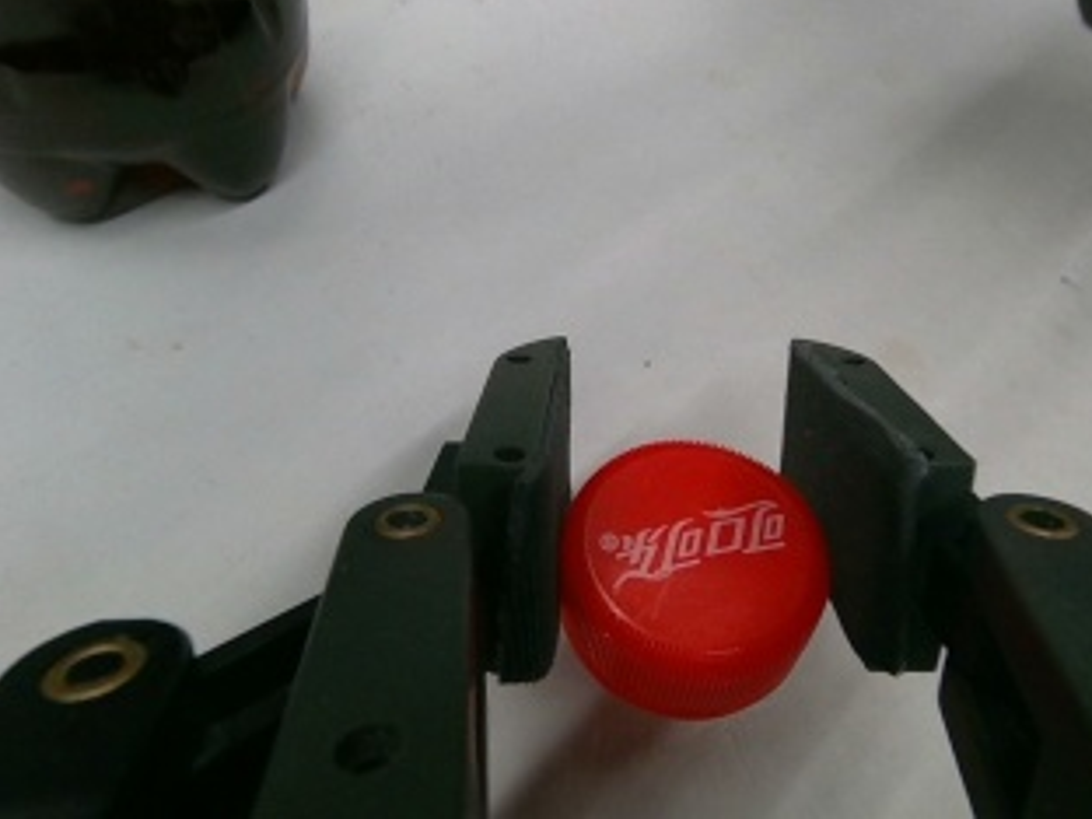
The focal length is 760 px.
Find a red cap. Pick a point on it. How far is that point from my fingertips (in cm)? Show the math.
Where the fingertips would meet: pixel (695, 442), depth: about 11.2 cm
Red cap: pixel (694, 554), depth: about 7.8 cm
Forward = object depth - fingertip depth = 7.8 - 11.2 = -3.4 cm
Right of the fingertips: about -0.3 cm
Down from the fingertips: about 0.9 cm
Straight-line distance = sqrt(forward^2 + right^2 + down^2) = sqrt((-3.4)^2 + (-0.3)^2 + 0.9^2) = 3.5 cm
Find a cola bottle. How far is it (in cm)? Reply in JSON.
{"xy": [110, 85], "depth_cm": 10.4}
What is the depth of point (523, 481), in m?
0.074
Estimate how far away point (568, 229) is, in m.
0.141
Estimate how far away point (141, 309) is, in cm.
11.9
